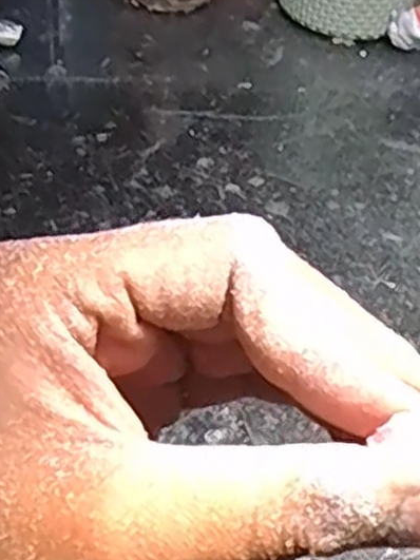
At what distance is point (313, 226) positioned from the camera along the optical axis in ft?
1.270

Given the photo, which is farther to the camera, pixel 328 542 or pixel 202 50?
pixel 202 50

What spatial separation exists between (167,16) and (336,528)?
1.408 ft

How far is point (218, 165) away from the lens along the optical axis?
41.3 centimetres

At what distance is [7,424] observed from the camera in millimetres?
149

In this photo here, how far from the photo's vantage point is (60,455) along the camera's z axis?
0.487 ft

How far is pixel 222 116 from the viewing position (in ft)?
1.455

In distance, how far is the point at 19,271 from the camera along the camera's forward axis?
6.01 inches

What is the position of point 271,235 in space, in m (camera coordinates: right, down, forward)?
(0.012, -0.009, 0.162)

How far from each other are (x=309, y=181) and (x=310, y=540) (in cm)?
28.3

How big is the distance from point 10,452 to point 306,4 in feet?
1.396

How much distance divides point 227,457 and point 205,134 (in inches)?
11.72

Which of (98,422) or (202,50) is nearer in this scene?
(98,422)

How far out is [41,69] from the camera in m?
0.459

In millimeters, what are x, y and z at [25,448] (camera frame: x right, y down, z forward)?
(-32, 30, 148)

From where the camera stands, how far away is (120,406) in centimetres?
15.6

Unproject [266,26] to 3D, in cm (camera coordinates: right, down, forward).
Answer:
(3.6, -15.9, 52.0)

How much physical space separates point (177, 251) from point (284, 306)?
0.073 ft

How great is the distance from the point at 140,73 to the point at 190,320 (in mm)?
336

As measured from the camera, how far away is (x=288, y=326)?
0.501 ft
